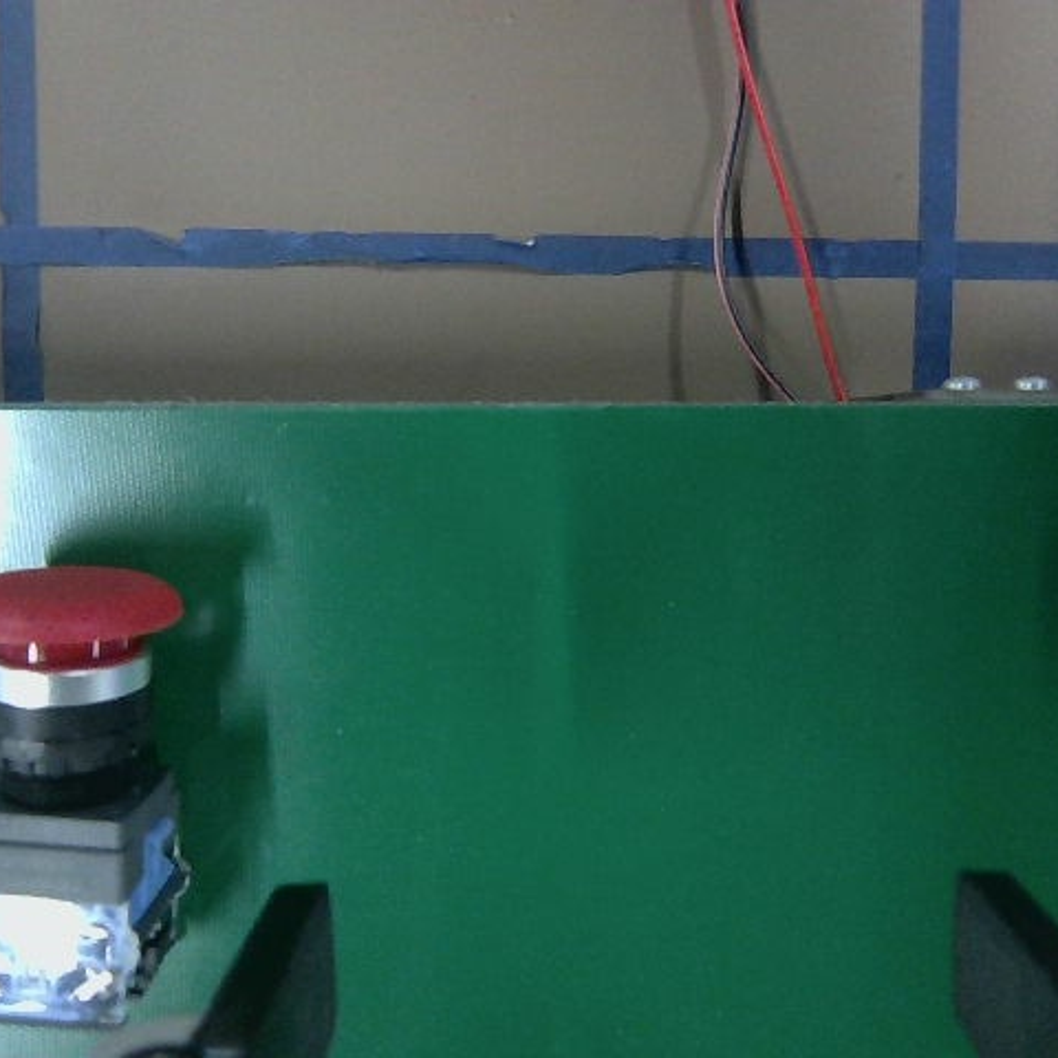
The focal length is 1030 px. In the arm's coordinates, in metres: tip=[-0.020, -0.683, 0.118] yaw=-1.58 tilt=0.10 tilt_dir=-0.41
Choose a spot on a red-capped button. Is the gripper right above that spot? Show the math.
Red-capped button: pixel (58, 616)
Where the gripper would land: (610, 809)
Error right in the image: about -0.096 m
Error up in the image: about 0.044 m
Image right, in the arm's axes = (cos(yaw), sin(yaw)) = (cos(-1.58), sin(-1.58)) = (-0.009, -1.000)
Image up, in the arm's axes = (-sin(yaw), cos(yaw)) = (1.000, -0.009)
Move = error right * image right + error up * image up = -0.096 * (-0.009, -1.000) + 0.044 * (1.000, -0.009) = (0.045, 0.096) m
Target = tip + move = (-0.020, -0.683) + (0.045, 0.096) = (0.025, -0.587) m
Length of the move = sqrt(0.045^2 + 0.096^2) = 0.106 m
Lined up (within 0.02 m)? 0.106 >= 0.02, so no
